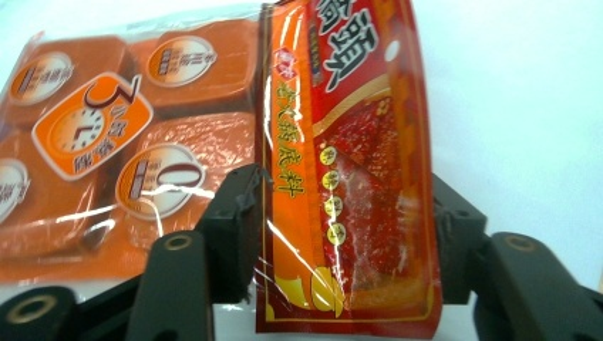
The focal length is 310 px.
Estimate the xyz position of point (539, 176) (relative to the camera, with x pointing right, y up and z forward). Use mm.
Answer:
(103, -3, 133)

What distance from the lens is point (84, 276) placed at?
0.135 m

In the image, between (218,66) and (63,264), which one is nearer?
(63,264)

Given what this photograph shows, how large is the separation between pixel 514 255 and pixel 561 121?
0.117m

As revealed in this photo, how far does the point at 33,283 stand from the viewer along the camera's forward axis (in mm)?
134

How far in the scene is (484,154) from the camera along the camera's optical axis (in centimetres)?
14.0

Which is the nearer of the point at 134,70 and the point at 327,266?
the point at 327,266

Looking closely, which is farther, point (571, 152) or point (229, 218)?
point (571, 152)

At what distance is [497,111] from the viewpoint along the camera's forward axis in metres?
0.148

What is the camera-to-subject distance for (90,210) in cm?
13.5

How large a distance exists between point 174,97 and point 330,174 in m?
0.088

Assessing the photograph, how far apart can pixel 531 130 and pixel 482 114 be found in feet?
0.070

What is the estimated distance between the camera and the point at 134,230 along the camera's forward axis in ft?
0.428

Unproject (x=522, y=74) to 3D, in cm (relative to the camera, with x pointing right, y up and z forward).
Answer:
(11.2, 4.8, 15.4)

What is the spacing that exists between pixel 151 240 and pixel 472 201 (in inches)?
5.40

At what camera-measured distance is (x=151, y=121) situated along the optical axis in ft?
0.483

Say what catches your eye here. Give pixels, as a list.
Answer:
- red pouch [349,185]

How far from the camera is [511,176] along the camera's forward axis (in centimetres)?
13.4
